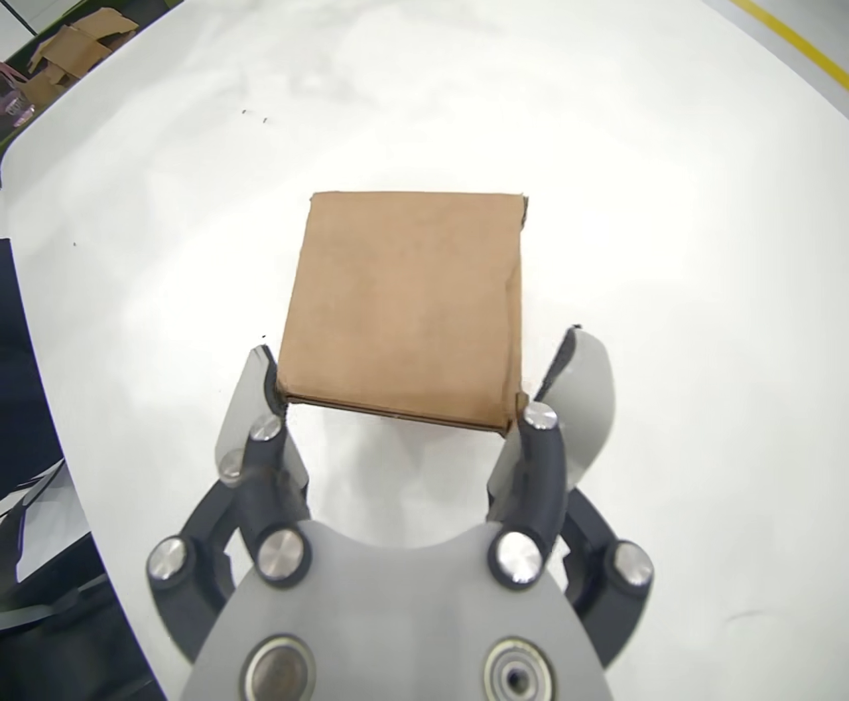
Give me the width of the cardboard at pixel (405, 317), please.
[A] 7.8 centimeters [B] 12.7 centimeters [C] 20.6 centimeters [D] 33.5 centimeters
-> [A] 7.8 centimeters
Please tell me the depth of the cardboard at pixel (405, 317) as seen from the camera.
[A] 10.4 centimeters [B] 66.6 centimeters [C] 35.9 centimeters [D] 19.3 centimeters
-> [A] 10.4 centimeters
